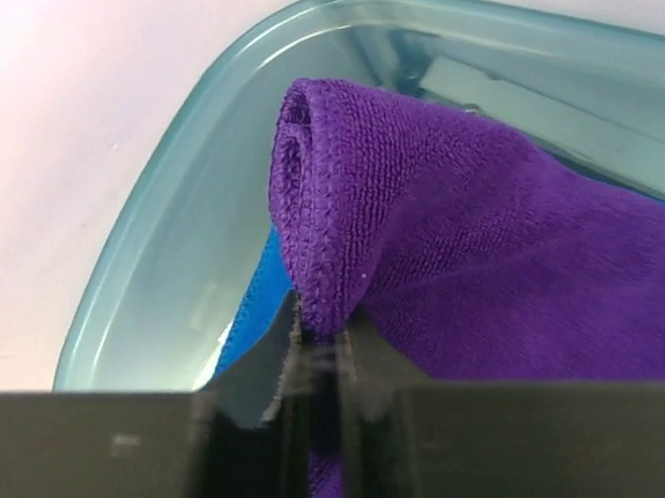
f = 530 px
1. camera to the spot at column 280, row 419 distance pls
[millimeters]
65
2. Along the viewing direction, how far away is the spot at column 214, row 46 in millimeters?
225
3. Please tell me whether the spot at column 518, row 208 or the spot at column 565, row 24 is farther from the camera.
spot at column 565, row 24
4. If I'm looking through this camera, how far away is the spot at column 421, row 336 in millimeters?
141
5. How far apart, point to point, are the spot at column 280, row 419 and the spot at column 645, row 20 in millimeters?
184
